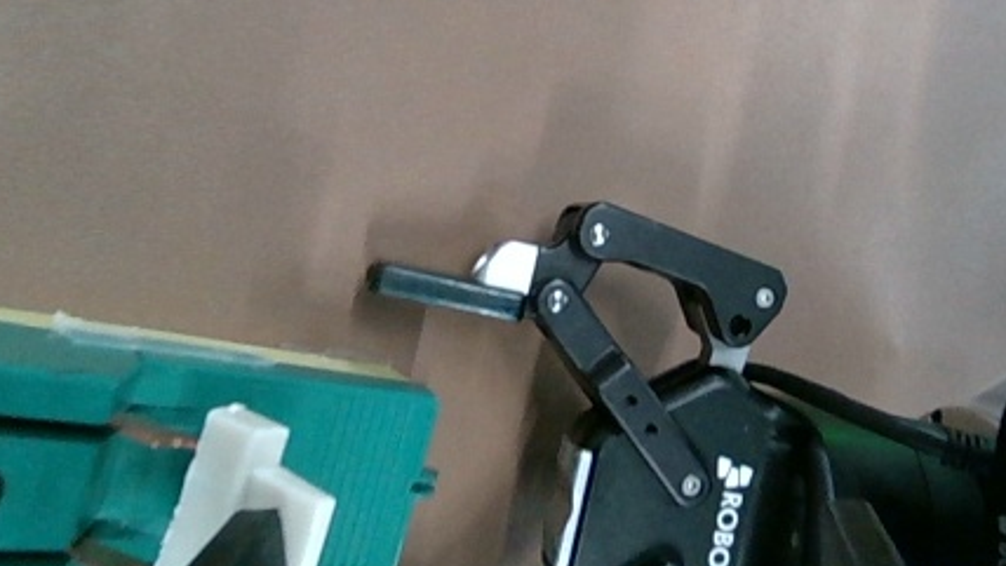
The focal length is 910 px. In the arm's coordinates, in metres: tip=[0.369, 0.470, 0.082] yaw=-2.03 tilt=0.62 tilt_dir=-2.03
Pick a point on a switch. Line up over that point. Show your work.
Switch: pixel (144, 433)
Going straight down, the gripper lands at: (416, 421)
Offset right in the image ≈ -0.058 m
Offset up in the image ≈ 0.013 m
Image right, in the arm's axes = (cos(yaw), sin(yaw)) = (cos(-2.03), sin(-2.03)) = (-0.443, -0.896)
Image up, in the arm's axes = (-sin(yaw), cos(yaw)) = (0.896, -0.443)
Move = offset right * image right + offset up * image up = -0.058 * (-0.443, -0.896) + 0.013 * (0.896, -0.443) = (0.037, 0.046) m
Goal = tip + move = (0.369, 0.470) + (0.037, 0.046) = (0.406, 0.516) m
Length of the move = sqrt(0.037^2 + 0.046^2) = 0.059 m
Lined up before moving (within 0.02 m)? 0.059 >= 0.02, so no
